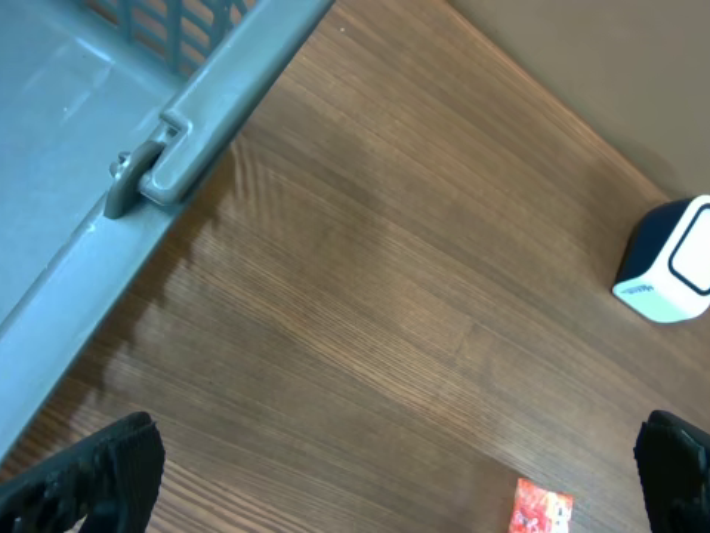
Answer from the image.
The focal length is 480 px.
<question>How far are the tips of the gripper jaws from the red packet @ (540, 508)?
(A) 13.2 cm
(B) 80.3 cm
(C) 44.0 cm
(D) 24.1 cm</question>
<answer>(C) 44.0 cm</answer>
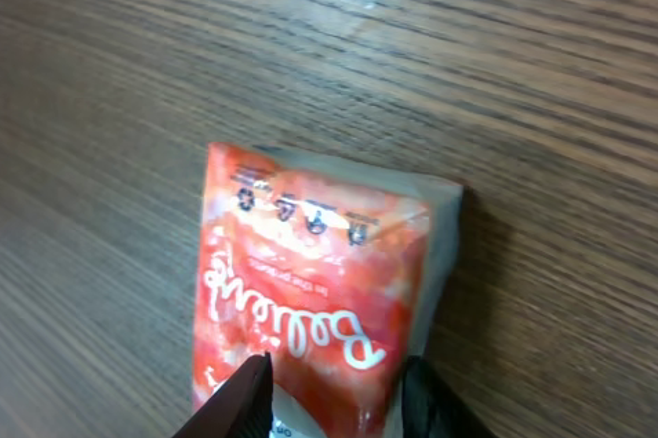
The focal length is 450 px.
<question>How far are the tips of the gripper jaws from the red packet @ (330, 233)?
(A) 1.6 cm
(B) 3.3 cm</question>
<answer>(B) 3.3 cm</answer>
